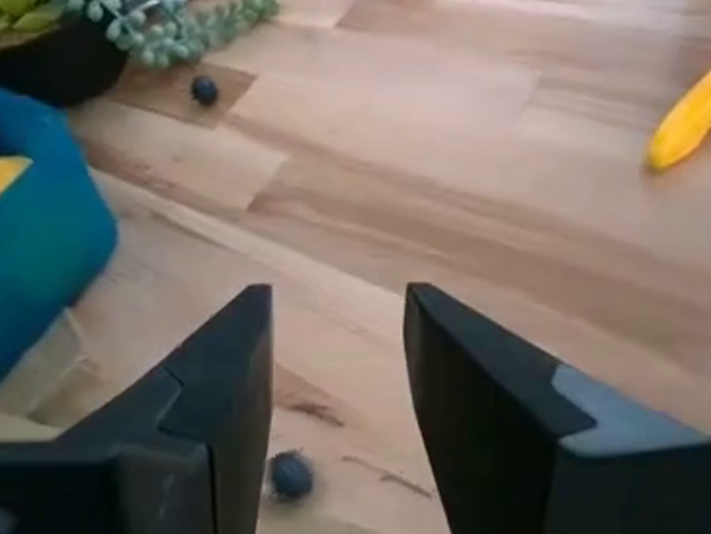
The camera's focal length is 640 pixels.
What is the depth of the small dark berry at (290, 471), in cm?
18.3
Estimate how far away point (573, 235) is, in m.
0.230
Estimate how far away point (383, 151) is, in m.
0.283
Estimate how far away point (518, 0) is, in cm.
32.2
